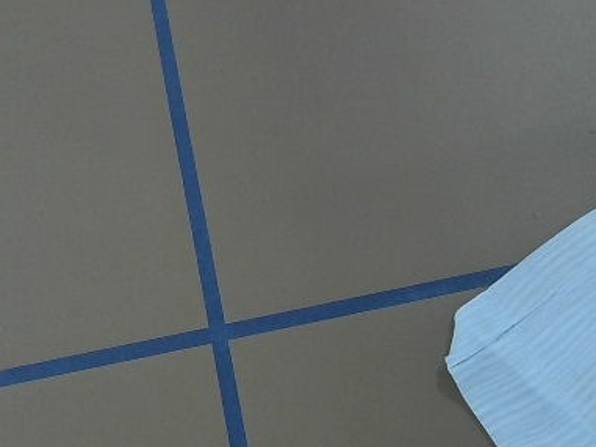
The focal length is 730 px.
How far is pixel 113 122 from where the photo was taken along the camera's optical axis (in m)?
0.48

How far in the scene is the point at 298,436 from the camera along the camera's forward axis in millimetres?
408

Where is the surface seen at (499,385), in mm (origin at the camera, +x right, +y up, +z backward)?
(116, -93, -414)

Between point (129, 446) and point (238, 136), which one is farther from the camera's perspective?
point (238, 136)

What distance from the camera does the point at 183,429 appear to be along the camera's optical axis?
0.41m

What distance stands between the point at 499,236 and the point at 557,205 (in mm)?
43

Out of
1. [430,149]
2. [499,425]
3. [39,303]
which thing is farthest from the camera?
[430,149]

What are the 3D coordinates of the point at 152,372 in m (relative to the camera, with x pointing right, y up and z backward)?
(-0.085, -0.088, -0.421)

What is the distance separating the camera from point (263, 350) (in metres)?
0.42

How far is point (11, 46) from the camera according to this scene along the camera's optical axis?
0.50m

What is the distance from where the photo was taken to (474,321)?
0.43 metres

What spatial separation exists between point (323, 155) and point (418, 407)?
0.551 ft

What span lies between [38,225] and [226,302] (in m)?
0.13

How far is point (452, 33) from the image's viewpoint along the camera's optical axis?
0.50 metres

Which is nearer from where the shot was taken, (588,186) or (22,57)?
(588,186)

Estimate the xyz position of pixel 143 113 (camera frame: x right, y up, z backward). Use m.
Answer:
(-0.101, 0.071, -0.480)

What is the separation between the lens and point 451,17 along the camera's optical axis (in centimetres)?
50.3

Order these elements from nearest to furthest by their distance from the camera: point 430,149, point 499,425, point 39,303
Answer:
point 499,425 < point 39,303 < point 430,149

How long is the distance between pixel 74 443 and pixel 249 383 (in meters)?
0.10

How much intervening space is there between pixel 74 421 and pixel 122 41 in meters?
0.25

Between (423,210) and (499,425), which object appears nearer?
(499,425)

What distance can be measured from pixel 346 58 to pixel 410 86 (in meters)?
0.05

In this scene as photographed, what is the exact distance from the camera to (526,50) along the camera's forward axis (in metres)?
0.49
